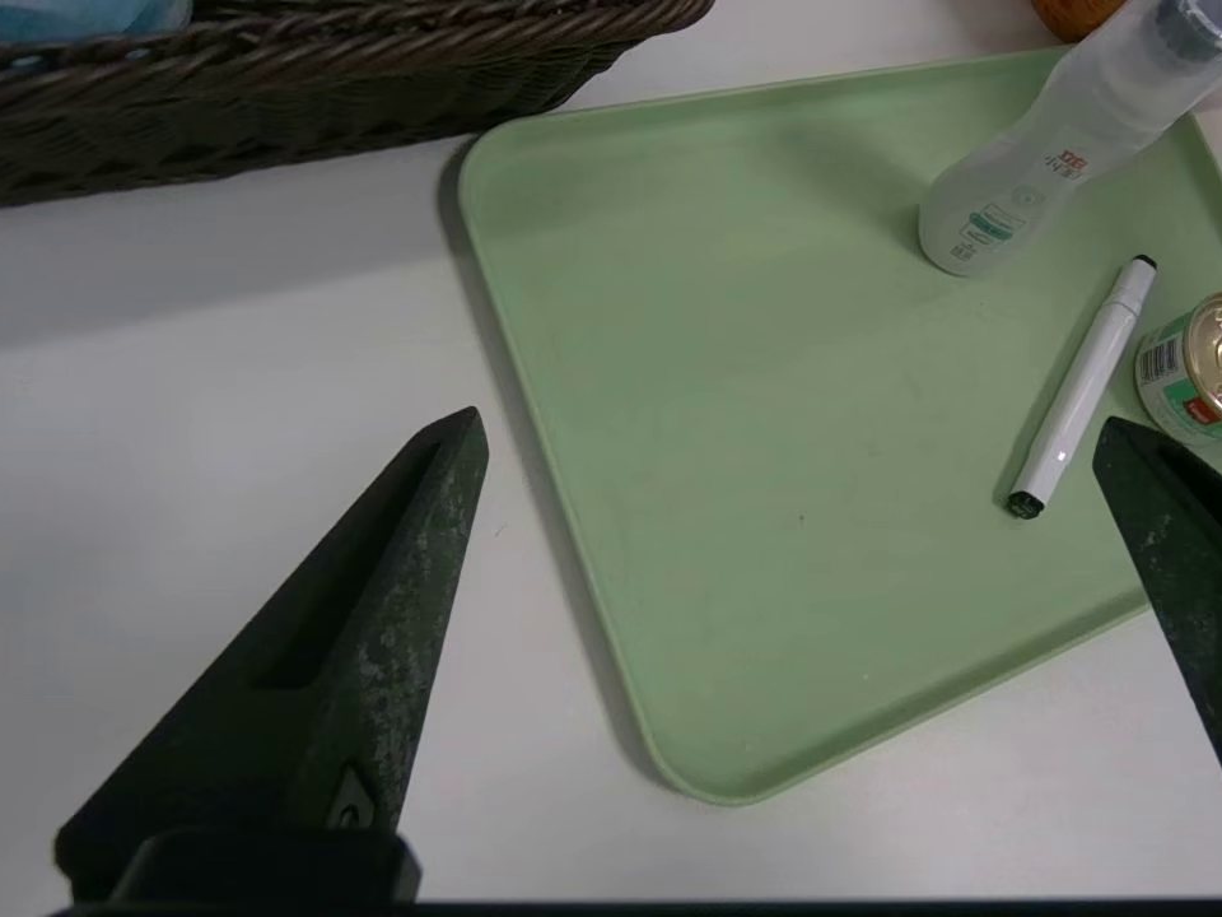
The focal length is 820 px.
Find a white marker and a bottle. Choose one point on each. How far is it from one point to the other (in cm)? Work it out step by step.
White marker: at (1096, 361), depth: about 36.7 cm
Bottle: at (1169, 46), depth: about 24.4 cm
Offset across the image: about 8.6 cm
Depth offset = 36.7 - 24.4 = 12.3 cm
Total distance = sqrt(offset across the image^2 + depth offset^2) = sqrt(8.6^2 + 12.3^2) = 15.0 cm
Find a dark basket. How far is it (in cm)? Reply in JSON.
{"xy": [293, 80], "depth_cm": 22.0}
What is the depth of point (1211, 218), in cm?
43.3
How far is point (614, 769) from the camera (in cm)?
27.9
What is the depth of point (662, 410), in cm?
31.7
